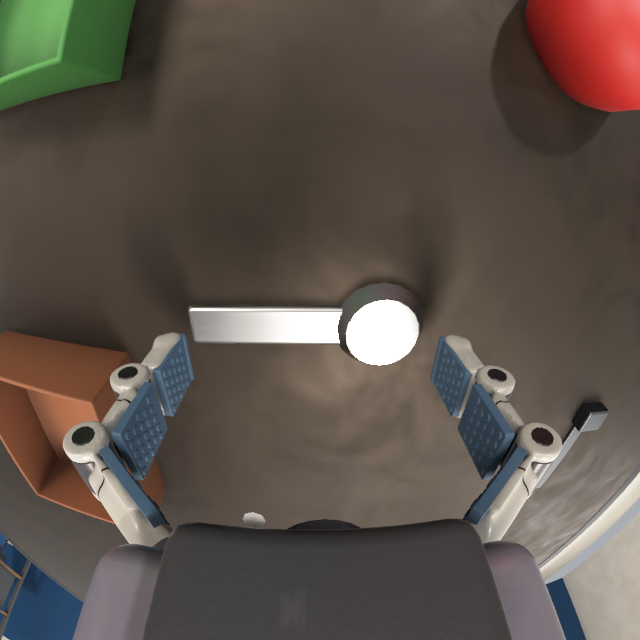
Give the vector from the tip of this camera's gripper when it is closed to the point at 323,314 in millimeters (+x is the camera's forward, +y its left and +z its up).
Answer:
(12, -5, 18)

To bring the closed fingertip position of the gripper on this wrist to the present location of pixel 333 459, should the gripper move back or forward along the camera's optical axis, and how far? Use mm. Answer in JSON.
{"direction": "forward", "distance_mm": 65}

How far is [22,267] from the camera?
0.14 m

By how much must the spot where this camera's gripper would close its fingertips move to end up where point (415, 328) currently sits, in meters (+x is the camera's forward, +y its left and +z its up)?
(0.010, -0.047, 0.012)

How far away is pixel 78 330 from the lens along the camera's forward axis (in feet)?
0.52

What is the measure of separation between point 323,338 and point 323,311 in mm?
14

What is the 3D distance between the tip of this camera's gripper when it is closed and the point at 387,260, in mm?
54

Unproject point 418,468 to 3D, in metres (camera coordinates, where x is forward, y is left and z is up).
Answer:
(0.213, -0.070, -0.105)

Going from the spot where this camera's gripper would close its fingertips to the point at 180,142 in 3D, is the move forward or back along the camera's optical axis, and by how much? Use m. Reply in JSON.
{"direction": "back", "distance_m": 0.020}

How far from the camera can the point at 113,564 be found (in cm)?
3.5

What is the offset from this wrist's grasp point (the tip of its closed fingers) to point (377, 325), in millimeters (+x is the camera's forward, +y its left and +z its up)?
(8, -29, 13)

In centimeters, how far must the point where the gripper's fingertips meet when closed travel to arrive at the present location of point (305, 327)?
2.0

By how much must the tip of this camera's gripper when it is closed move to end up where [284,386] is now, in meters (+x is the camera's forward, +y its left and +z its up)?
(0.037, 0.016, -0.020)

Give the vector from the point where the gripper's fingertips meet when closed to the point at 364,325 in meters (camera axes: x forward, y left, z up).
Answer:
(0.008, -0.023, 0.013)

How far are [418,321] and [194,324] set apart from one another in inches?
4.15

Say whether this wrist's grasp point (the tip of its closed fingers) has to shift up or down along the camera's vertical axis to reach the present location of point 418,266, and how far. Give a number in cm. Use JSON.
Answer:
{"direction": "up", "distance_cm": 4.0}

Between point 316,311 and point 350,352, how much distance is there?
0.03m

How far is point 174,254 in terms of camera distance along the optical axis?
0.14m

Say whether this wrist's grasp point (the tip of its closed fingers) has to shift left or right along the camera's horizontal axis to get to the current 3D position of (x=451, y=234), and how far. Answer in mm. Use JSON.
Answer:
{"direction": "right", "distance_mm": 63}

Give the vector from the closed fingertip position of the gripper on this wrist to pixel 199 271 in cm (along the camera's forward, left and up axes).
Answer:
(0.6, 5.3, 3.8)
